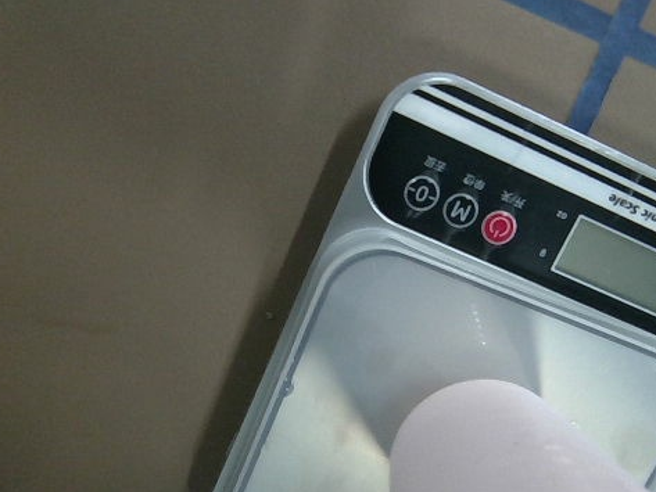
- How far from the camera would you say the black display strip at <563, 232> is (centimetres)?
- 21.7 centimeters
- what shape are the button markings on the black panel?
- Round, circular outlines
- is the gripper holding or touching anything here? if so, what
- Can't tell, no clear gripper contact visible
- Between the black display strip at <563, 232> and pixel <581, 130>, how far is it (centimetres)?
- 4.0 centimeters
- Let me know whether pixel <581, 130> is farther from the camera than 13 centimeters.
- yes
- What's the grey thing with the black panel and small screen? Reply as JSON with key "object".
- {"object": "electronic scale"}
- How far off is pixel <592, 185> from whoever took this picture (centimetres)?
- 21.4 centimeters
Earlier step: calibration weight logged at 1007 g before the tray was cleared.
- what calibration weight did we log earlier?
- The logged calibration weight was 1007 g.
